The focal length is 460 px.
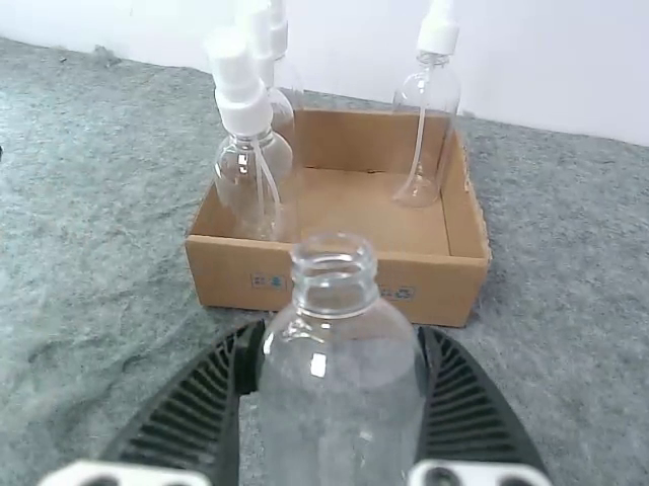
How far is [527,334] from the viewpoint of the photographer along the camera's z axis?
0.899ft

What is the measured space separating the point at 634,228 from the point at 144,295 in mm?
359

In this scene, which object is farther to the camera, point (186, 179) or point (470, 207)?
point (186, 179)

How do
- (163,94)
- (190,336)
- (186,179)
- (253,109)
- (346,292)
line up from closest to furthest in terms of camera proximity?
(346,292) → (253,109) → (190,336) → (186,179) → (163,94)

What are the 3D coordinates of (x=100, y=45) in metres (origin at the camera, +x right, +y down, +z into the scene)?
(-0.283, -0.242, 0.557)

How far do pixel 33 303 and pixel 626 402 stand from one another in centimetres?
34.3

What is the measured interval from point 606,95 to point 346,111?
10.07 inches

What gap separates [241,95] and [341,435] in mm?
146

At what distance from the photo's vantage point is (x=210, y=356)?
109 millimetres

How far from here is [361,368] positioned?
0.357 feet

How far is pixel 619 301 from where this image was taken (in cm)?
29.8

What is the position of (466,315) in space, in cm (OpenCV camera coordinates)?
(7.7, 4.1, 26.4)

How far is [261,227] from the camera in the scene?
24.9 centimetres

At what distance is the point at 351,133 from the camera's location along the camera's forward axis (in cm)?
36.3

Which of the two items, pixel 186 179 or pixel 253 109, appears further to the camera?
pixel 186 179

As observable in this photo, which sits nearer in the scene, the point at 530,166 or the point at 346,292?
the point at 346,292

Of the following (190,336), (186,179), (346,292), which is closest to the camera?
(346,292)

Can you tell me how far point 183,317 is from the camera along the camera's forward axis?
27.6cm

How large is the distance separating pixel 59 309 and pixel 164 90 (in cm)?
30.2

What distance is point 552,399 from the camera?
0.242 m

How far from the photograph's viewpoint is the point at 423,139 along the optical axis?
340mm

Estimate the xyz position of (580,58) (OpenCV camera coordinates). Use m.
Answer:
(0.220, -0.166, 0.410)

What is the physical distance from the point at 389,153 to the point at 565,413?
0.220 metres
